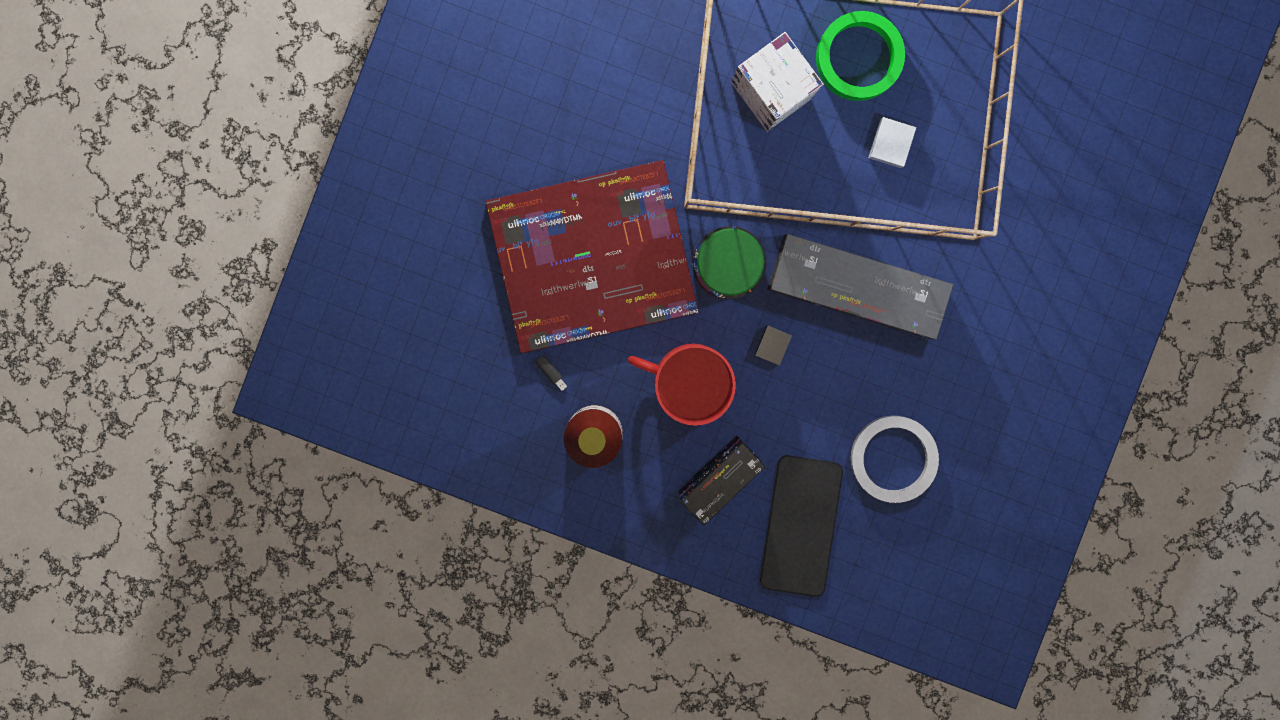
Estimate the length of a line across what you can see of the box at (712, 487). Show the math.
Actual size ≈ 9.5 cm
Edges: (689, 509), (751, 451)
Size in the image = √((751 − 689)² + (509 − 451)²) = 85 px
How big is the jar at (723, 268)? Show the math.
Actual size ≈ 8.3 cm
Edges: (703, 288), (755, 237)
Size in the image = √((755 − 703)² + (288 − 237)²) = 73 px
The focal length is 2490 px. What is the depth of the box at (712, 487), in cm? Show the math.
Distance = focal length × actual size / size in the image = 2490 × 9.5 / 85 = 278.3 cm
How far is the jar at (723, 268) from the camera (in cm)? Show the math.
Distance = focal length × actual size / size in the image = 2490 × 8.3 / 73 = 283.1 cm
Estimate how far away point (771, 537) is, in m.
2.95
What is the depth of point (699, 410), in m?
2.95
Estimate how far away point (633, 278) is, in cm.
292.5
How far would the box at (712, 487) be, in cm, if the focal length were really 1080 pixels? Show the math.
Distance = focal length × actual size / size in the image = 1080 × 9.5 / 85 = 120.7 cm
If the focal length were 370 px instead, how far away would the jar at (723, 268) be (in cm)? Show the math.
Distance = focal length × actual size / size in the image = 370 × 8.3 / 73 = 42.1 cm
